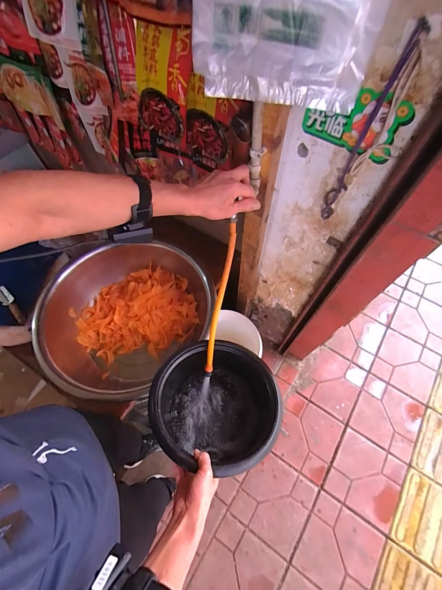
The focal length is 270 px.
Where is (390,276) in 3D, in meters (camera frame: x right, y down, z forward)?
(0.400, -0.043, 0.625)

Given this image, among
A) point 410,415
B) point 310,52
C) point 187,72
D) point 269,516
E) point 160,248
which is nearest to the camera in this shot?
point 310,52

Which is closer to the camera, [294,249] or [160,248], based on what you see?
[294,249]

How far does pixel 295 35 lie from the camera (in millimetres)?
347

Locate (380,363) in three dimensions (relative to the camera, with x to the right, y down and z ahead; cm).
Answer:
(81.5, 34.8, 135.3)

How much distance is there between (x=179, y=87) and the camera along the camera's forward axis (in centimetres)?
60.8

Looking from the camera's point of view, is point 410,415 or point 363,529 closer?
point 363,529

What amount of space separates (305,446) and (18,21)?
72.25 inches

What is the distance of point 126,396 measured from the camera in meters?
0.708

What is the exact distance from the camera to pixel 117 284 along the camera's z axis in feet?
3.353

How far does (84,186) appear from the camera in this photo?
346 millimetres

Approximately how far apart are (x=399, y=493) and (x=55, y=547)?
52.32 inches

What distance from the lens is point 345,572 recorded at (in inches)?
39.68

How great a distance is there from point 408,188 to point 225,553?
135.4 cm

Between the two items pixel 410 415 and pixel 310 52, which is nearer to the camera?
pixel 310 52

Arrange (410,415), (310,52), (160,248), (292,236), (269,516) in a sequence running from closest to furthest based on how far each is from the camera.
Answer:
(310,52) → (292,236) → (160,248) → (269,516) → (410,415)

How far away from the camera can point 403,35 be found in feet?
1.110

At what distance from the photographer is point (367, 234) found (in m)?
0.562

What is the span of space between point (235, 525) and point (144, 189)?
129.9cm

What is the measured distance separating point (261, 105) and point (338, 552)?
150.0 centimetres

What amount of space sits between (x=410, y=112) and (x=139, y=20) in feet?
1.803

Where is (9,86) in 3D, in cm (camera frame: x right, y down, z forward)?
(-81.6, -80.3, 102.1)

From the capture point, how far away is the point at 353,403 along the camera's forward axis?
4.184ft
